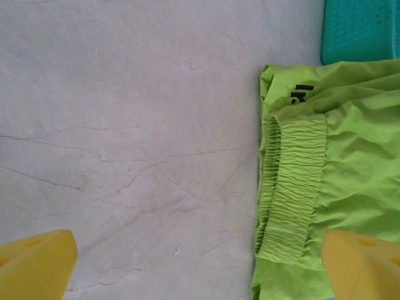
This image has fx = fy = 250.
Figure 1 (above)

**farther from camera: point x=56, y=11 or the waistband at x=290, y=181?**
the waistband at x=290, y=181

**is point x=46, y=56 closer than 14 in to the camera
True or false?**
true

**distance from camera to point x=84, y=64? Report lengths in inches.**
roughly 6.5 in

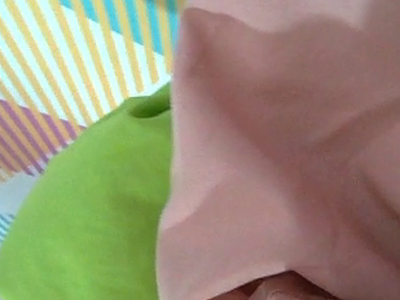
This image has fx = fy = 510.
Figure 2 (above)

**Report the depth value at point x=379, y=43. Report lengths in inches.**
roughly 4.0 in

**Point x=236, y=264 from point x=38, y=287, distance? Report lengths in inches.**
roughly 3.0 in

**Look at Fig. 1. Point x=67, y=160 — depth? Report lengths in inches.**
roughly 6.3 in

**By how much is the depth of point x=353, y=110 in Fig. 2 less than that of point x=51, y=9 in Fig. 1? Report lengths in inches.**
1.6 in

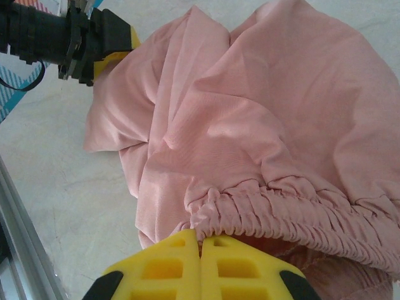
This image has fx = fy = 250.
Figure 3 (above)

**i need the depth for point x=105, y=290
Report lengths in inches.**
roughly 2.2 in

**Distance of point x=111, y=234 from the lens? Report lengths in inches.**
roughly 11.7 in

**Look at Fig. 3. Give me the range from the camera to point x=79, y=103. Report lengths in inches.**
roughly 17.6 in

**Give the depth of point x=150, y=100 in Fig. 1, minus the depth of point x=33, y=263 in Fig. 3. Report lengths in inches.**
-5.2 in

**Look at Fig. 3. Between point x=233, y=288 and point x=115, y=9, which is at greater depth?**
point x=115, y=9

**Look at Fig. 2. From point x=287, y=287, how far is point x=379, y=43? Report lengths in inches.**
roughly 2.1 in

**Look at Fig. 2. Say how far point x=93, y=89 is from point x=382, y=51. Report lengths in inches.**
roughly 8.3 in

